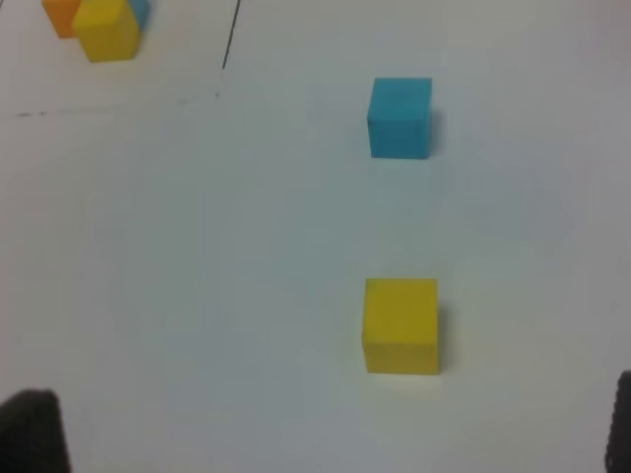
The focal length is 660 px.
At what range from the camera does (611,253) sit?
1.319 ft

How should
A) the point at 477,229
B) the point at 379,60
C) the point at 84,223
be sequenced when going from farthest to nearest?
the point at 379,60, the point at 84,223, the point at 477,229

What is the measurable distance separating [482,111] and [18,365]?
36.1 cm

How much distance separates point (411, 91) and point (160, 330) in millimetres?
233

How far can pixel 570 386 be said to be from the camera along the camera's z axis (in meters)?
0.356

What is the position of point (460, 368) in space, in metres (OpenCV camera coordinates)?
(0.080, 0.073, 0.372)

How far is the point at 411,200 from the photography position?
1.479ft

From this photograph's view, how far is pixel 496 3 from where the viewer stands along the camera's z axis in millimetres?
563

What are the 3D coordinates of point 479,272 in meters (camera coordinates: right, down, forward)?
(0.100, 0.022, 0.408)

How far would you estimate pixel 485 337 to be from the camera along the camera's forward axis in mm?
381

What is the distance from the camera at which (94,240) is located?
474 millimetres

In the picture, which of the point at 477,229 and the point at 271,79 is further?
the point at 271,79

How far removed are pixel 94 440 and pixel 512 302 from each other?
0.833 ft

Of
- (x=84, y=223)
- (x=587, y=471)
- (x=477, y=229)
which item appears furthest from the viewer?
(x=84, y=223)

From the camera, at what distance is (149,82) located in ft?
1.887

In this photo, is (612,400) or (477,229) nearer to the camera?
(612,400)

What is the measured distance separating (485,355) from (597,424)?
0.065 meters

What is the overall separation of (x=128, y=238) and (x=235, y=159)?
9.8cm

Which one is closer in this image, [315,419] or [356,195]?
[315,419]

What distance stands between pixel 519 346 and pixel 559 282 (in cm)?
5.0

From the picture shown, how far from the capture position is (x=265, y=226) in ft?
1.502

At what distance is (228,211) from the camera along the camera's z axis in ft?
1.545

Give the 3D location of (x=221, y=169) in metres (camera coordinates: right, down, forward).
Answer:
(-0.070, -0.050, 0.497)
